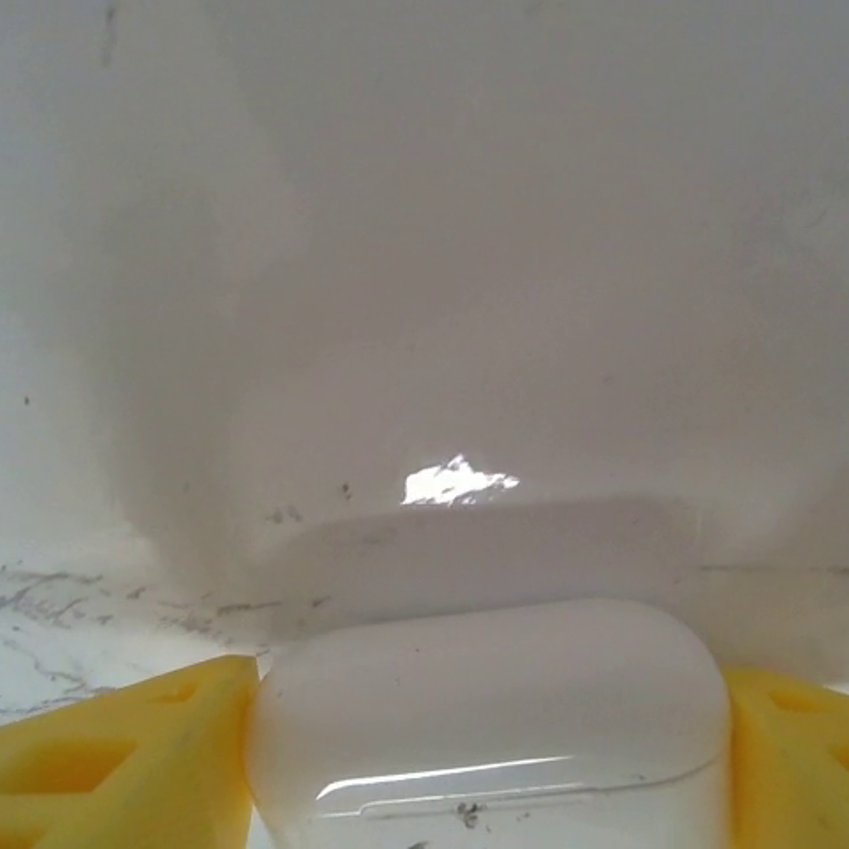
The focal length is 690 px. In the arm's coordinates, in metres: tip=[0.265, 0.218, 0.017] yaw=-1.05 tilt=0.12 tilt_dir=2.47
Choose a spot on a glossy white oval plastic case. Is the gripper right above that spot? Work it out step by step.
Glossy white oval plastic case: pixel (483, 726)
Where the gripper would land: (493, 687)
Error right in the picture ≈ 0.001 m
Error up in the picture ≈ 0.009 m (measured parallel to the ground, though from here the point appears below the landing spot)
Picture right, in the arm's axes = (cos(yaw), sin(yaw)) = (cos(-1.05), sin(-1.05)) = (0.498, -0.867)
Picture up, in the arm's axes = (-sin(yaw), cos(yaw)) = (0.867, 0.498)
Move = error right * picture right + error up * picture up = 0.001 * (0.498, -0.867) + 0.009 * (0.867, 0.498) = (0.008, 0.004) m
New position = tip + move = (0.265, 0.218) + (0.008, 0.004) = (0.273, 0.222) m
Distance to move = sqrt(0.008^2 + 0.004^2) = 0.009 m
Lined up (within 0.02 m)? 0.009 < 0.02, so yes
